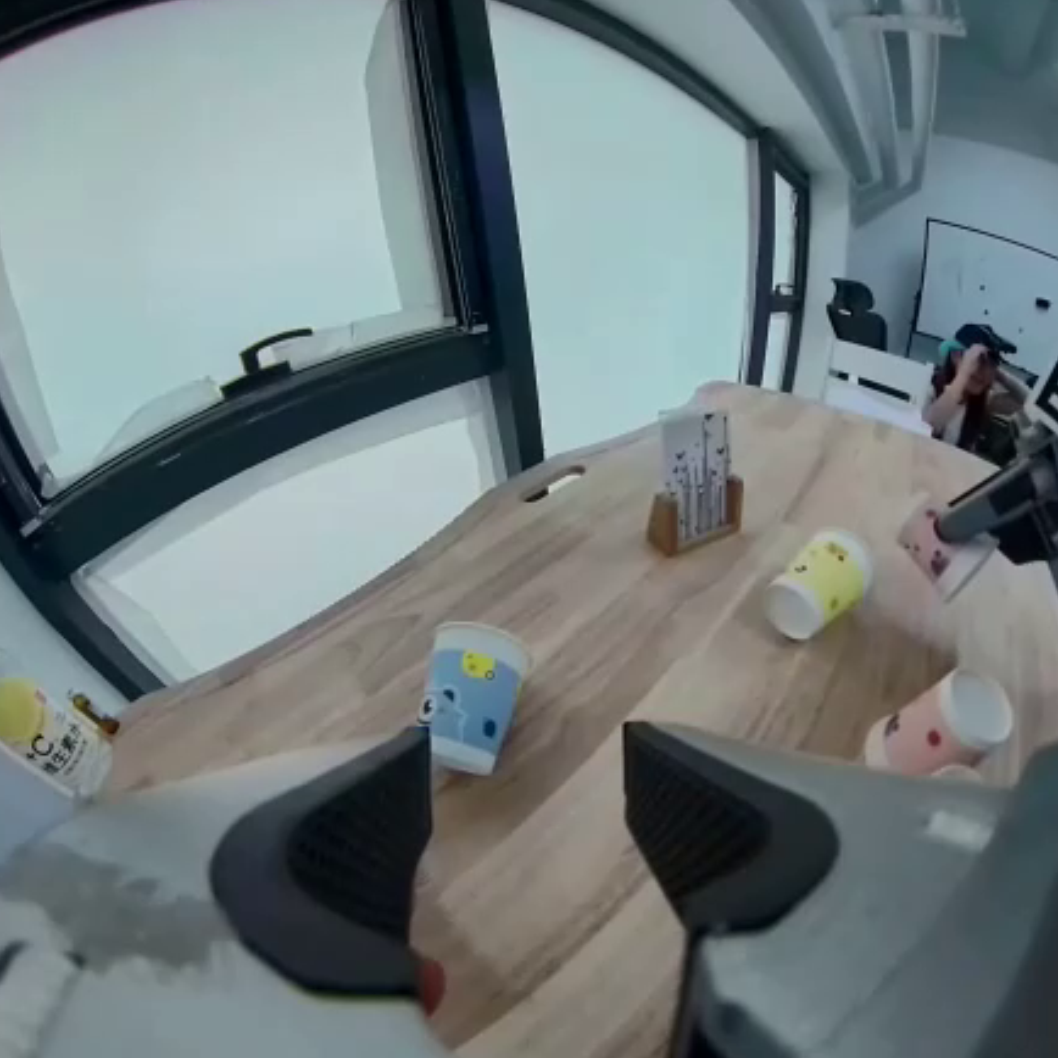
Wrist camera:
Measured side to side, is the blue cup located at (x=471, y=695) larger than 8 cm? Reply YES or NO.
NO
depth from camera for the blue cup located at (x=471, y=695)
21.0 cm
